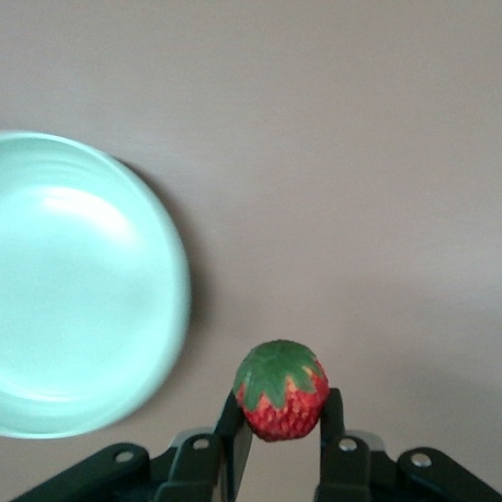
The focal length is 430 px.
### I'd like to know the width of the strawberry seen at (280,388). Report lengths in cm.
approximately 2.9 cm

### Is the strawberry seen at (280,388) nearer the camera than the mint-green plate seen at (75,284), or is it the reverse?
the strawberry

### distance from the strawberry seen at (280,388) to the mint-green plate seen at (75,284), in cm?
approximately 21.8 cm

